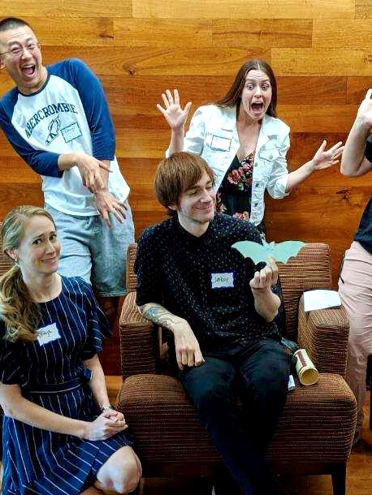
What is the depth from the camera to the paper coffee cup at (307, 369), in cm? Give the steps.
Opposite edges: (296, 350), (313, 385)
Physical size across the view ≈ 13.7 cm
Apparent size = √((313 - 296)² + (385 - 350)²) = 39 px
Focal length ≈ 870 px
Distance from the camera = focal length × physical size / apparent size = 870 × 13.7 / 39 = 305.6 cm
